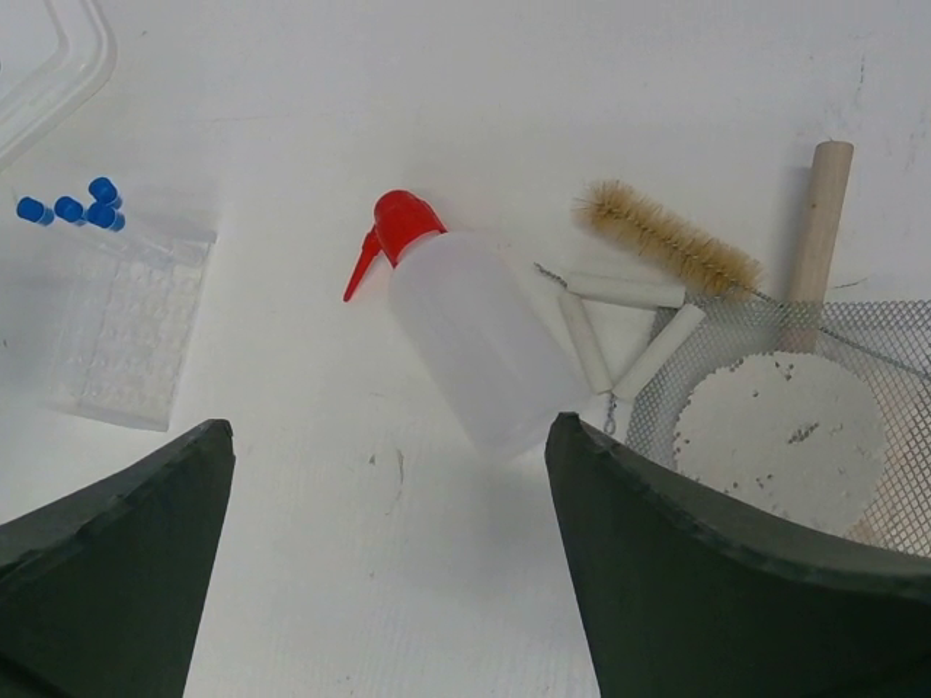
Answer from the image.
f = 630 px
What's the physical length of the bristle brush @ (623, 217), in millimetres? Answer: 90mm
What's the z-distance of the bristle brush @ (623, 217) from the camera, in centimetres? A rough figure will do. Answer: 31cm
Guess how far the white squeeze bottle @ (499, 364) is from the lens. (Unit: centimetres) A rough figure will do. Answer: 28cm
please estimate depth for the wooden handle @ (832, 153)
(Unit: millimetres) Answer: 269mm
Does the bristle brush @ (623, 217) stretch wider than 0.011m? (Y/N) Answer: Y
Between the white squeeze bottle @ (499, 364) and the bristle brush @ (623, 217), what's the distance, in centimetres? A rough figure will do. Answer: 10cm
